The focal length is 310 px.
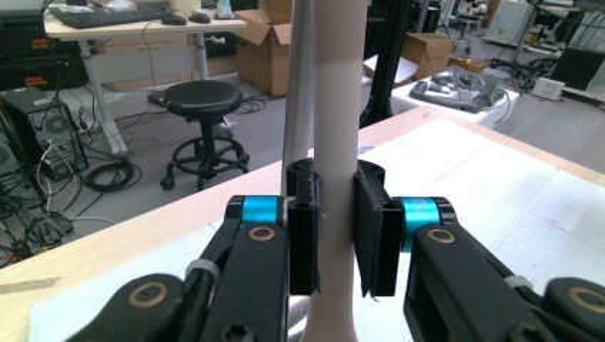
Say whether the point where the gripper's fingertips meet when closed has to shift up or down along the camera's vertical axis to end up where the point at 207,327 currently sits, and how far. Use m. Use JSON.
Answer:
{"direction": "down", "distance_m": 0.016}

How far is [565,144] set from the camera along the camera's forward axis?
212.5 cm

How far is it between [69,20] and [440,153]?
1.445 m

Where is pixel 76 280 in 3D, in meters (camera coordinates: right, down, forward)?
(-0.256, 0.123, 0.347)

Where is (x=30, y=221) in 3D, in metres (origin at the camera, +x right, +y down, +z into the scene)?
(-1.062, 0.198, 1.199)

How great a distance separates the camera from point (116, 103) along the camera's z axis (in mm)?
2135

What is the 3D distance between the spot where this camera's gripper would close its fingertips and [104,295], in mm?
320

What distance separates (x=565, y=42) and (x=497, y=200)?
13.462ft

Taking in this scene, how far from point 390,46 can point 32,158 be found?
1.630m

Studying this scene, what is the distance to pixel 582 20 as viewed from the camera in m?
3.097

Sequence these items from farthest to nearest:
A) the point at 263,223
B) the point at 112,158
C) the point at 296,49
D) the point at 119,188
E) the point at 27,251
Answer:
the point at 112,158 > the point at 119,188 > the point at 27,251 > the point at 296,49 > the point at 263,223

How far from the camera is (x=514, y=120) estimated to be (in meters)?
2.407

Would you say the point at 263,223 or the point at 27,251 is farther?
the point at 27,251

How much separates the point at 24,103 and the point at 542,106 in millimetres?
3584

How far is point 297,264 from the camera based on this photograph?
0.080 m

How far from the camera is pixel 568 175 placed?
57.8cm

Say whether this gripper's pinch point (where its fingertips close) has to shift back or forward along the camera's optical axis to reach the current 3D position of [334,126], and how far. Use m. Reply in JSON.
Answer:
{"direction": "back", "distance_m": 0.023}

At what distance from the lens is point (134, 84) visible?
229.7cm

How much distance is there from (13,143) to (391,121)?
1384 millimetres

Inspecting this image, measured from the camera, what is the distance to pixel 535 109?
262.8cm

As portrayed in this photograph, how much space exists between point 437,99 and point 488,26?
2.847 metres

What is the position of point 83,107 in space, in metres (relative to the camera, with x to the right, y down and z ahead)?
(-1.381, -0.400, 1.935)

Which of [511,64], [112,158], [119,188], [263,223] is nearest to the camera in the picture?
[263,223]

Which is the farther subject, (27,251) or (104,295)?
(27,251)

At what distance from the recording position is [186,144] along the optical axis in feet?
5.025

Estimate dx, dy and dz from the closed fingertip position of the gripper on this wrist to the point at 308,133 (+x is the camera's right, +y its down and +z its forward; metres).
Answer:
(-0.005, -0.034, 0.106)

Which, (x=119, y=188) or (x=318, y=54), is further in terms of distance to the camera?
(x=119, y=188)
